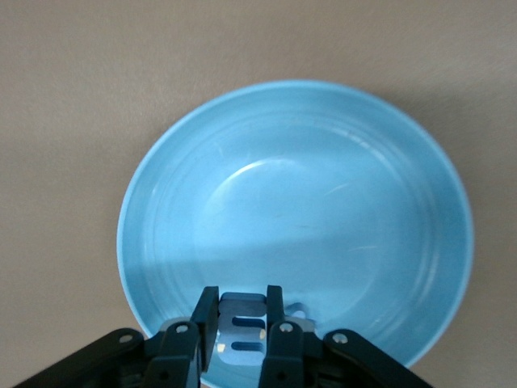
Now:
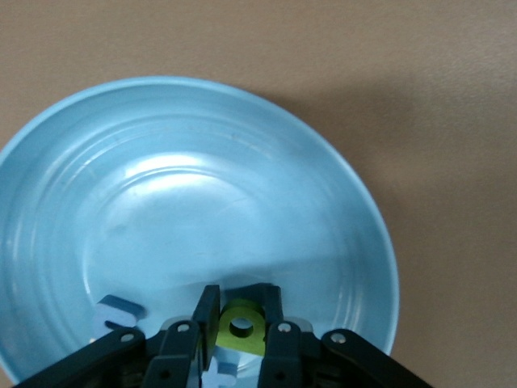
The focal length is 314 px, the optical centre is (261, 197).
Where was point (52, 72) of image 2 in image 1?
[197, 63]
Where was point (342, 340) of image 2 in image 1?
on the gripper
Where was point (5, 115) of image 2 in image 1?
[148, 95]
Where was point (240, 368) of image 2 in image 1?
[320, 322]
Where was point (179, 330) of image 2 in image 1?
on the gripper
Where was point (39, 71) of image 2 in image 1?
[187, 61]
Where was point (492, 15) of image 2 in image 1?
out of view
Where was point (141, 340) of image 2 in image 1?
on the gripper
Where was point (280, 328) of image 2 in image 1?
on the gripper
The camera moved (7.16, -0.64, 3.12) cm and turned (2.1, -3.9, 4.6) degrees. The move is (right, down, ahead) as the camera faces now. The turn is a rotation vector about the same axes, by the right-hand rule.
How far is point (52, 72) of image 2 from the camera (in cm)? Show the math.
In image 1: (197, 63)
Lens distortion: small
With the camera's turn undone = (197, 63) rotated by (-2.1, 3.9, -4.6) degrees = (210, 82)
Shift in x = 210 - 52 = 158 px
Pixels from centre = 210 - 261 = -51 px
Depth = (focal length × move right - pixels from centre × move ahead) / shift = (314 × 7.16 - (-51) × 3.12) / 158 = (2248.24 - (-159.12)) / 158 = 2407.36 / 158 = 15.2 cm
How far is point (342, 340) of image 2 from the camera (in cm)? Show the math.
In image 1: it moves with the camera, so can't triangulate
Depth ≈ 10.8 cm
